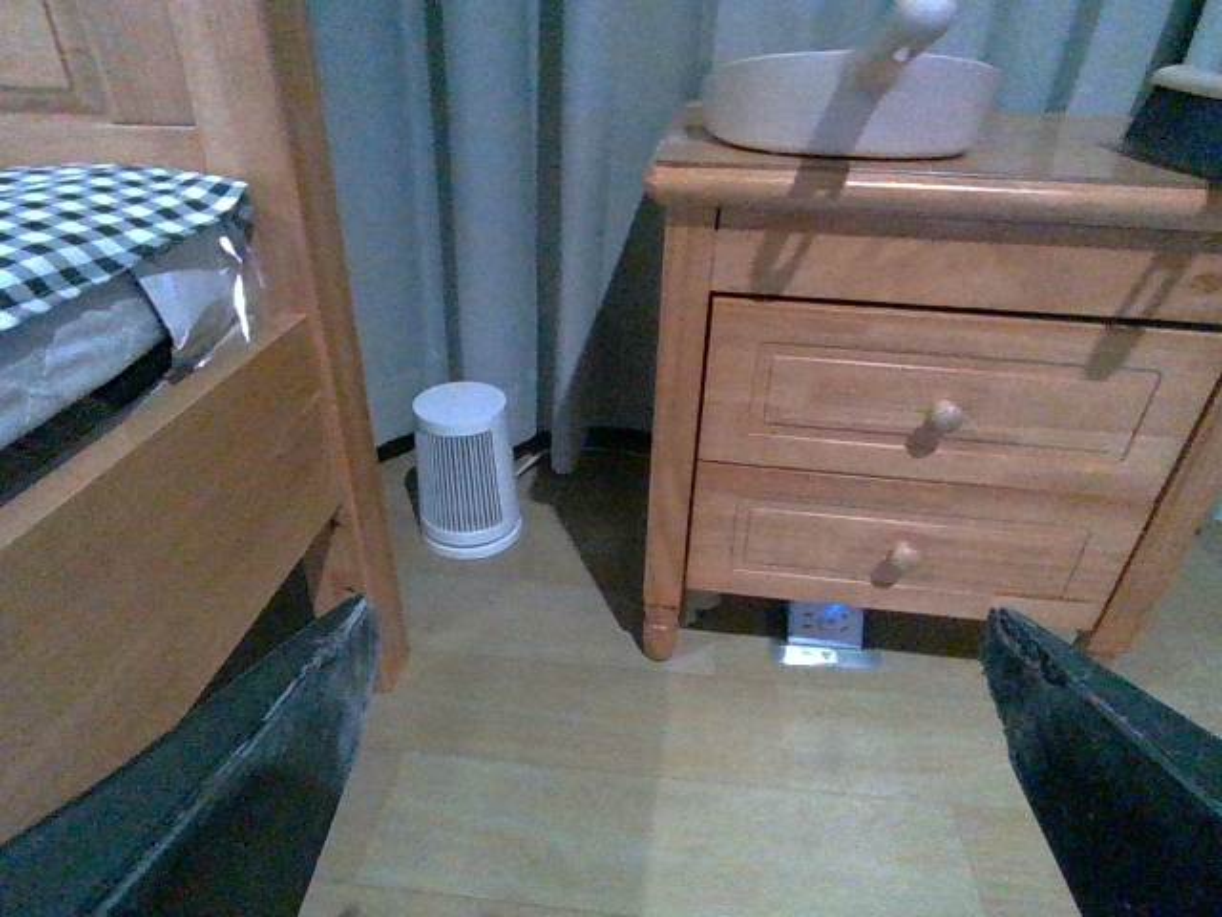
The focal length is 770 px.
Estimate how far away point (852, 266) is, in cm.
55.5
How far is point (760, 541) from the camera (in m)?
0.691
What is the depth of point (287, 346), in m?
0.520
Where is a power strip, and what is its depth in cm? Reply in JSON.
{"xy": [825, 629], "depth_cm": 78.6}
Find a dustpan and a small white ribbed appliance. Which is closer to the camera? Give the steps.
Dustpan: pixel (848, 100), depth ≈ 52.2 cm
Small white ribbed appliance: pixel (466, 470), depth ≈ 91.6 cm
Comparison: 52.2 < 91.6
Closer to the camera: dustpan
